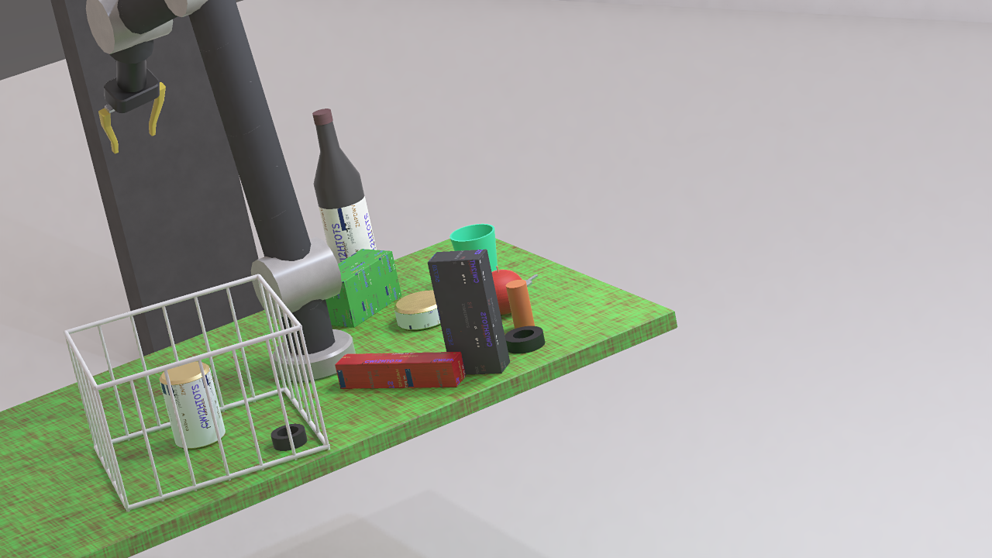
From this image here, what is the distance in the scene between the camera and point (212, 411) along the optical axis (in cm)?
379.7

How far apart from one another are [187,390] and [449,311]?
39.5 cm

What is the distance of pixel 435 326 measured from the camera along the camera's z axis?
4.224 metres

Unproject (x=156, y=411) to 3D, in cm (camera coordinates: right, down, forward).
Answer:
(-49.9, 19.4, 404.1)

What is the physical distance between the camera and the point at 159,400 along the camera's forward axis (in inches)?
163.95

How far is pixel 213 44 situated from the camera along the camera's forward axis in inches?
157.97

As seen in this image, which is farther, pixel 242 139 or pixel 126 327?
pixel 126 327

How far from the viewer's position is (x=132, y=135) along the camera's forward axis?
19.159ft

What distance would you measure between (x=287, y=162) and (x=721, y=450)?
244.8 centimetres

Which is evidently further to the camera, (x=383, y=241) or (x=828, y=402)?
(x=383, y=241)

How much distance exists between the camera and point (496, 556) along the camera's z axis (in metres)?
4.872

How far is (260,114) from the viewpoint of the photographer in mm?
4044

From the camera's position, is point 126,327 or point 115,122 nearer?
point 115,122

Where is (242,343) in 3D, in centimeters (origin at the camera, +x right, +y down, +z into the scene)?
(-34.9, 8.9, 378.2)

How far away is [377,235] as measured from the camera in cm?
657.8

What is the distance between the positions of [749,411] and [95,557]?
6.057 ft

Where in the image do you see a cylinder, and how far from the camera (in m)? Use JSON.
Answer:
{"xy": [520, 304], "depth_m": 4.120}

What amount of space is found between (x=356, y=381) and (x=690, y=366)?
155.9 centimetres
